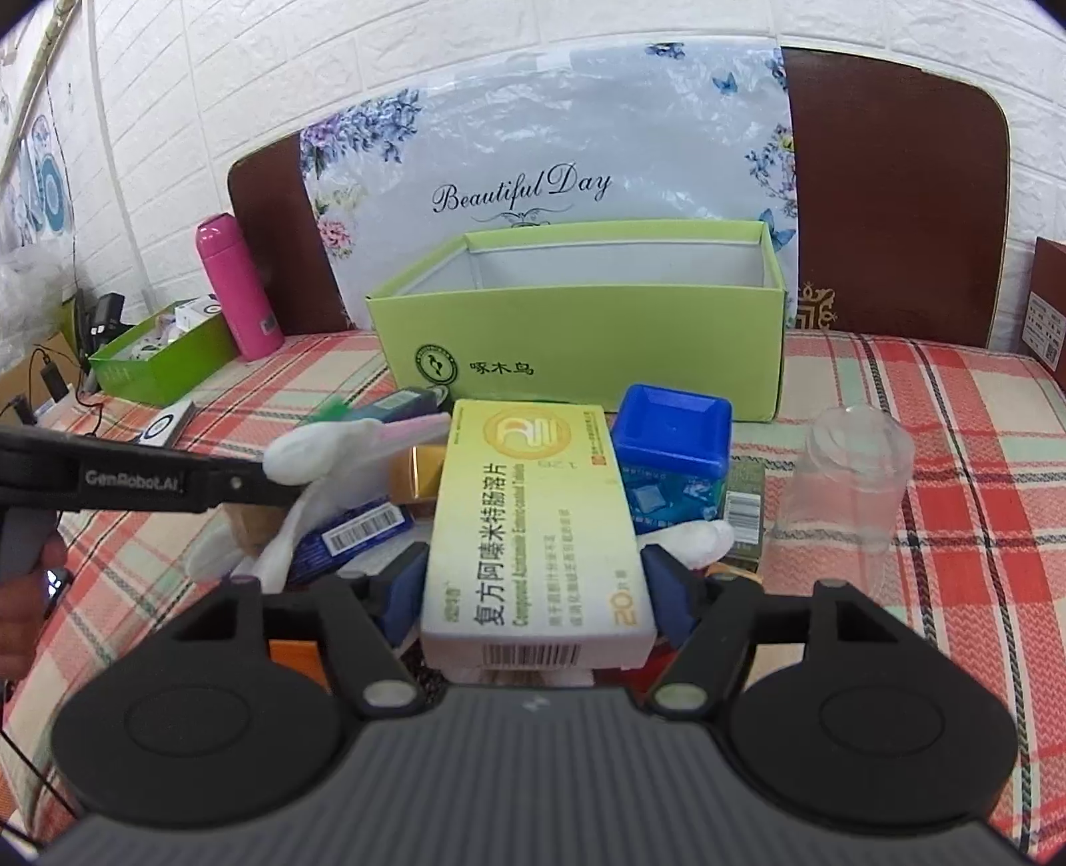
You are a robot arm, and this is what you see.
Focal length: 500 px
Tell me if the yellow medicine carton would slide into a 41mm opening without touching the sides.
nope
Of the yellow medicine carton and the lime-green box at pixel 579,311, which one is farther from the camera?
the lime-green box
